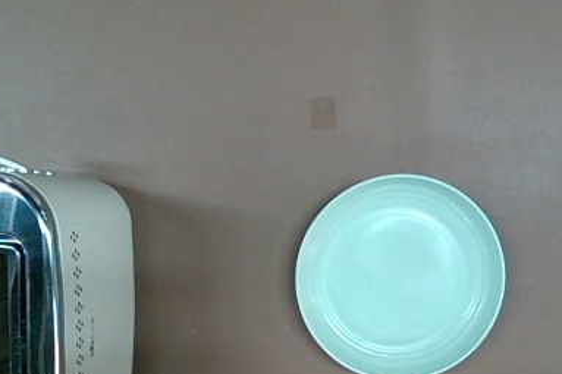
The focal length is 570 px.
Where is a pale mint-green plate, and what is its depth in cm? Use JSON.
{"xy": [401, 255], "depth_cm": 55.2}
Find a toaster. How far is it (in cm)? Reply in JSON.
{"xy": [27, 248], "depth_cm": 37.8}
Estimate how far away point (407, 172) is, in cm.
55.3
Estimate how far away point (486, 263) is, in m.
0.54
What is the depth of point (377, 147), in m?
0.55
